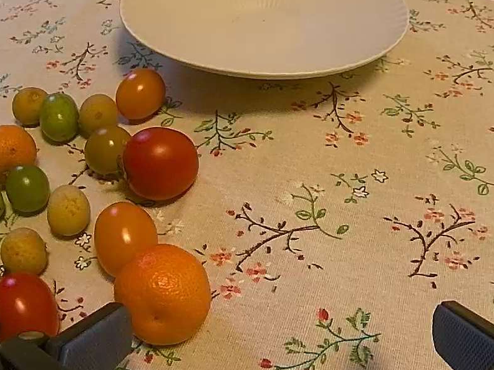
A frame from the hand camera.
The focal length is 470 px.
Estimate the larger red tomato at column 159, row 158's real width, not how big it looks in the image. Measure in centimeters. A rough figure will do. Approximately 4 cm.
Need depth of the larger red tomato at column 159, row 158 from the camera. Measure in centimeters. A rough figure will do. I'd say 23 cm.
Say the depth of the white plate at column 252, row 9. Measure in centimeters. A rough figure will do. The depth is 36 cm.
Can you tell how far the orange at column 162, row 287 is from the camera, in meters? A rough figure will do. 0.18 m.
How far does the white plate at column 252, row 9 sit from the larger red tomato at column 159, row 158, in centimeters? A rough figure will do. Estimated: 20 cm.
